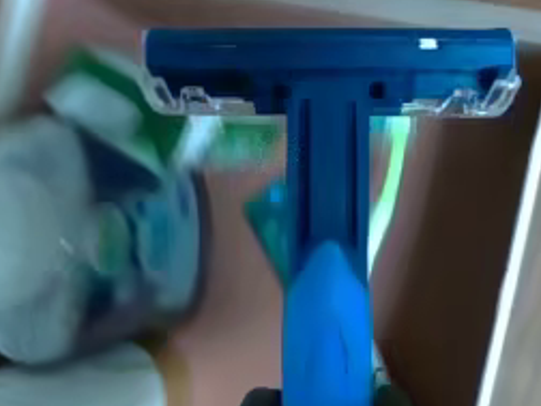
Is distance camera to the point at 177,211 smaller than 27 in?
Yes.
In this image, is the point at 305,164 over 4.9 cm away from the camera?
Yes.
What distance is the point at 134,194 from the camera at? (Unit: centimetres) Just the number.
25
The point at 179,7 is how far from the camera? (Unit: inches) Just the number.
10
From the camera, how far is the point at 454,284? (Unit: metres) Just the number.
0.28
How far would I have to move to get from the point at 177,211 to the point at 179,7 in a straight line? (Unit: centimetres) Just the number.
8
